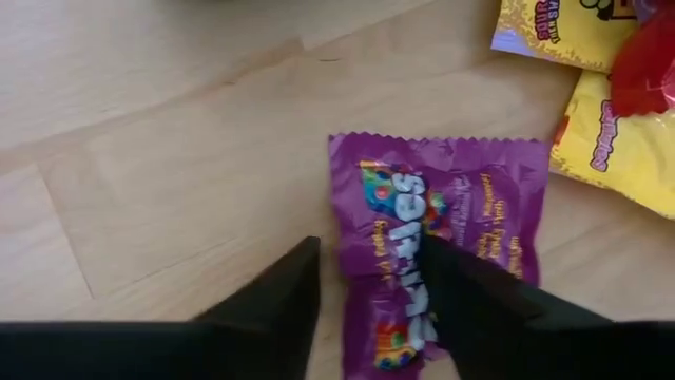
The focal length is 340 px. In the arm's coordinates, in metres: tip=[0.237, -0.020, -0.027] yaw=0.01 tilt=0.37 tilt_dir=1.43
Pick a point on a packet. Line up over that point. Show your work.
Packet: at (464, 211)
Going straight down, the gripper lands at: (372, 253)
Offset right in the picture ≈ 0.022 m
Offset up in the picture ≈ 0.014 m
Picture right, in the arm's axes = (cos(yaw), sin(yaw)) = (cos(0.01), sin(0.01)) = (1.000, 0.010)
Picture up, in the arm's axes = (-sin(yaw), cos(yaw)) = (-0.010, 1.000)
Move = offset right · picture right + offset up · picture up = 0.022 · (1.000, 0.010) + 0.014 · (-0.010, 1.000) = (0.022, 0.014) m
New position = tip + move = (0.237, -0.020) + (0.022, 0.014) = (0.259, -0.006) m
Distance to move = √(0.022² + 0.014²) = 0.026 m
Lined up before moving (within 0.02 m)? 0.026 ≥ 0.02, so no
